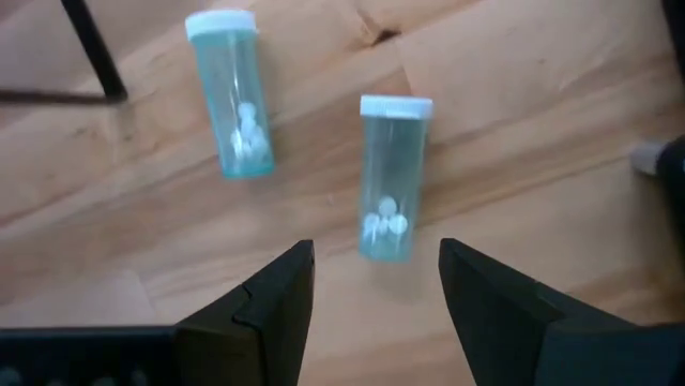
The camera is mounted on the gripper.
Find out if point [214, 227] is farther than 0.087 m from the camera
Yes
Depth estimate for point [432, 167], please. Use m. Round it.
I'd estimate 0.15 m.
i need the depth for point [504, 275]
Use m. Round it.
0.08 m or so.
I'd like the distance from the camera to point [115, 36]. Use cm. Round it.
Point [115, 36] sits about 17 cm away.
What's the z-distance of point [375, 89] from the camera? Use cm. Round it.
14 cm, roughly.
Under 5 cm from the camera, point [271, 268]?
No
